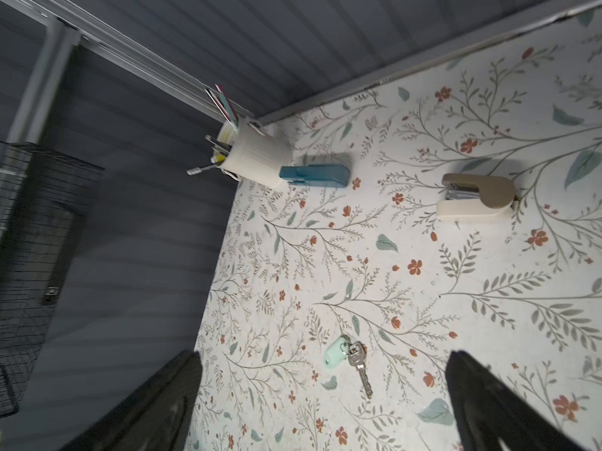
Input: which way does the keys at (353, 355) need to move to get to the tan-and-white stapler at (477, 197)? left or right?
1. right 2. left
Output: 1. right
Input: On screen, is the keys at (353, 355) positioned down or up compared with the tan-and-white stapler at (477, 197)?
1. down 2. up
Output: 1. down
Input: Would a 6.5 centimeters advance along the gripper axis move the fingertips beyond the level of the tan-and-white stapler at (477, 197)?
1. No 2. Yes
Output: 1. No
